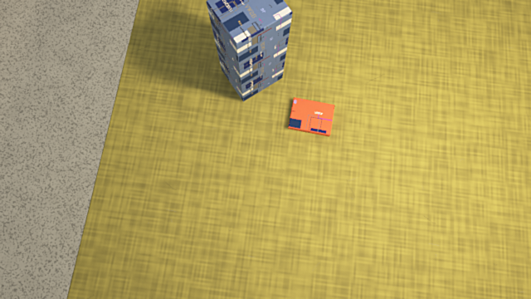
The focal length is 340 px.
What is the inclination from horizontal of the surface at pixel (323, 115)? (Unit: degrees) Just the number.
0

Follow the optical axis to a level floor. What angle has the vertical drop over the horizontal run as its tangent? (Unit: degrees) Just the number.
77

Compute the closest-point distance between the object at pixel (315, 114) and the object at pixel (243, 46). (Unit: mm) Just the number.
34

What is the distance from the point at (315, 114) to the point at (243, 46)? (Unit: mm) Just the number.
159

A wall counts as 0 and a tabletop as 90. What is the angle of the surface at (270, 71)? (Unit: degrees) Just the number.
0

